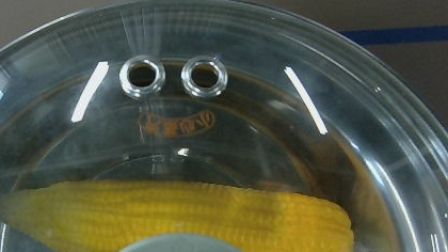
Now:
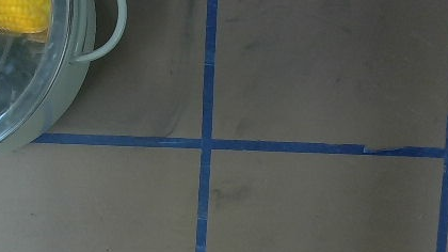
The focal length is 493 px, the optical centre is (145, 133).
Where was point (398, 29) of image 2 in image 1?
out of view
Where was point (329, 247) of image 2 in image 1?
out of view
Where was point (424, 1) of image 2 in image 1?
out of view
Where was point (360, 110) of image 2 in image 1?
out of view
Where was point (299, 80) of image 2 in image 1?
out of view
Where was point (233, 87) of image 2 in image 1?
out of view
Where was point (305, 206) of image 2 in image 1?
out of view
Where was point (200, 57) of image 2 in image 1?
out of view
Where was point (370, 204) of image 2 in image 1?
out of view
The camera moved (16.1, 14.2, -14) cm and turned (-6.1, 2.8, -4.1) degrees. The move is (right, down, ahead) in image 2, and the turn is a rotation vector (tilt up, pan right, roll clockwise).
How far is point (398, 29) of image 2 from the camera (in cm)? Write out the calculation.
In image 1: out of view, so can't triangulate
Depth by eye ≈ 47.1 cm
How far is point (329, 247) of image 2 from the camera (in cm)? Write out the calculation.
In image 1: out of view, so can't triangulate
Depth by eye ≈ 48.7 cm
